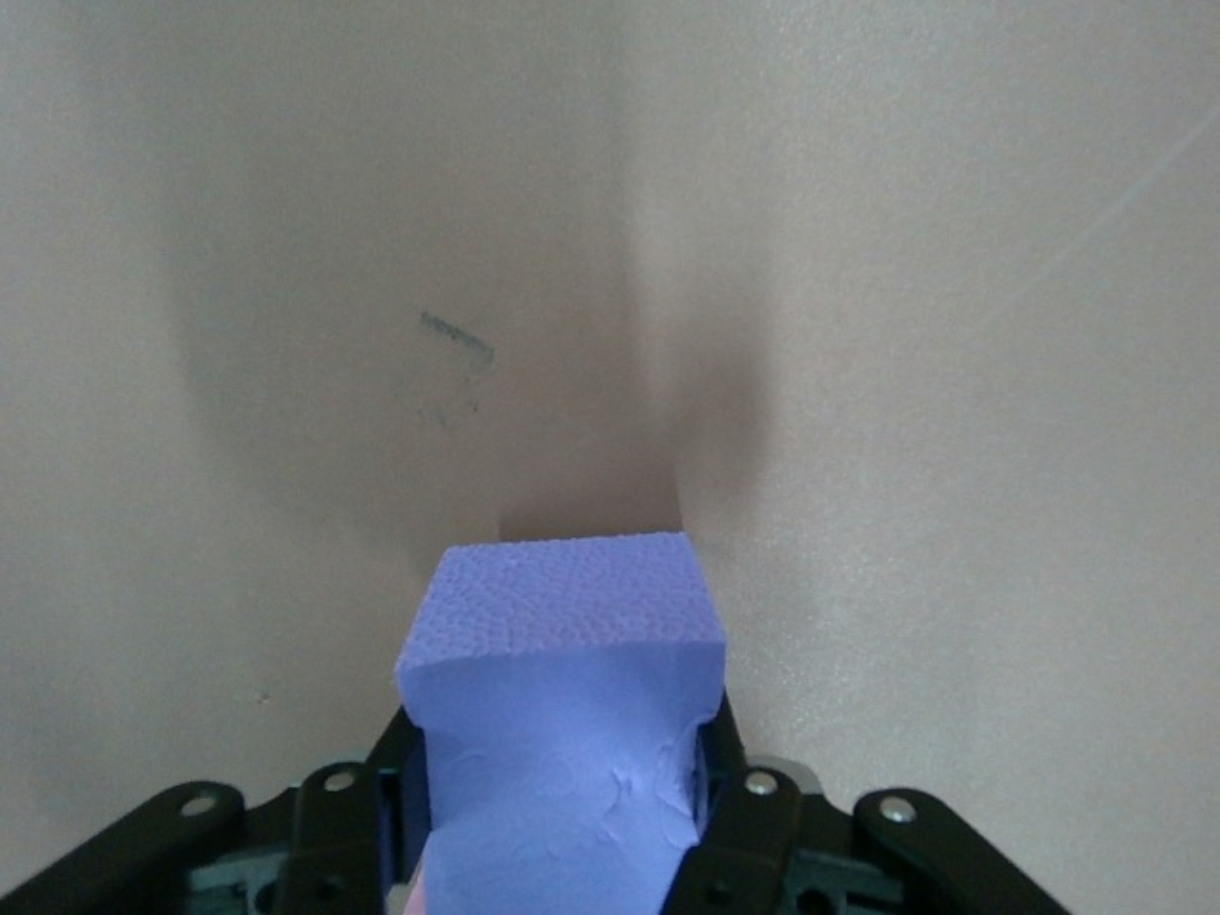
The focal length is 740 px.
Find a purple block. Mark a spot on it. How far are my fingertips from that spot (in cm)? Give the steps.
Where the fingertips would meet: pixel (569, 744), depth: about 16.4 cm
Purple block: pixel (561, 666), depth: about 13.0 cm
Forward = object depth - fingertip depth = 13.0 - 16.4 = -3.4 cm
Right of the fingertips: about 0.1 cm
Down from the fingertips: about -2.7 cm
Straight-line distance = sqrt(forward^2 + right^2 + down^2) = sqrt((-3.4)^2 + 0.1^2 + (-2.7)^2) = 4.3 cm
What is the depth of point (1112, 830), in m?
0.200
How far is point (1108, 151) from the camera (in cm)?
15.9
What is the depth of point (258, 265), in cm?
18.1
